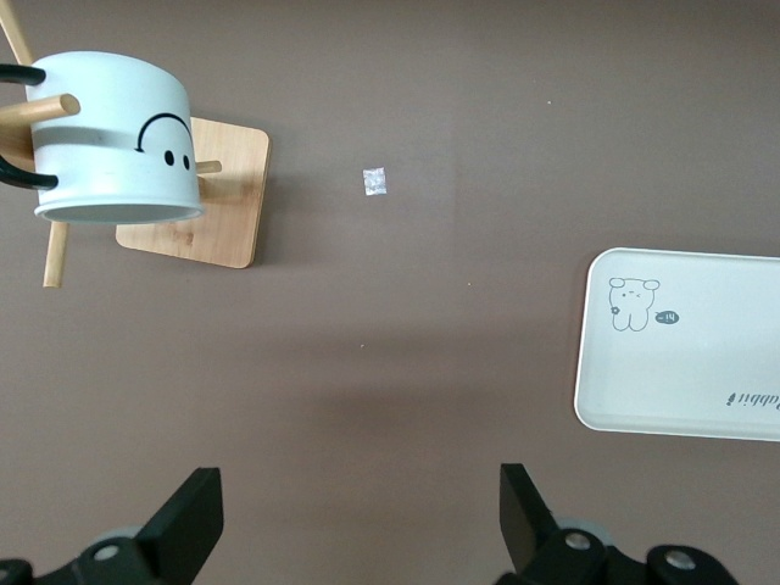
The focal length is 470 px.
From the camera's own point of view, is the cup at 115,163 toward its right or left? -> left
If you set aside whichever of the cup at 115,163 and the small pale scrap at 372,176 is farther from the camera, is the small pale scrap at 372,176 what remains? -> no
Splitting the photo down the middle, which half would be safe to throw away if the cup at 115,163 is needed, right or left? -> right
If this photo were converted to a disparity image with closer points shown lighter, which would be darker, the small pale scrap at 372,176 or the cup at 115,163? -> the small pale scrap
